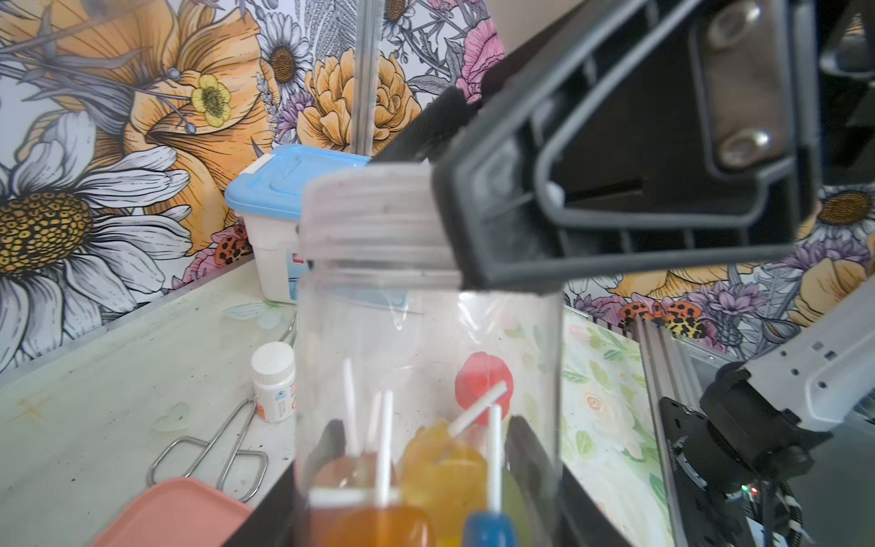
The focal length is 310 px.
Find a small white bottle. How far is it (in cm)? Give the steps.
Pixel: (275, 356)
Endpoints: (271, 341), (279, 421)
Apparent size = √((279 - 271)² + (421 - 341)²) = 80 px
Physical size ≈ 9.0 cm
Distance = focal length · physical size / apparent size = 310 · 9.0 / 80 = 34.9 cm
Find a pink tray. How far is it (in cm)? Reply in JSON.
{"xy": [183, 513], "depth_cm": 28.1}
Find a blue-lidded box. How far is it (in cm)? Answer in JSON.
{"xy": [262, 194], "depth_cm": 40.3}
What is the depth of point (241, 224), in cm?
59.2
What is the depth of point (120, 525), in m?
0.27
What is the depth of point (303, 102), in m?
0.62
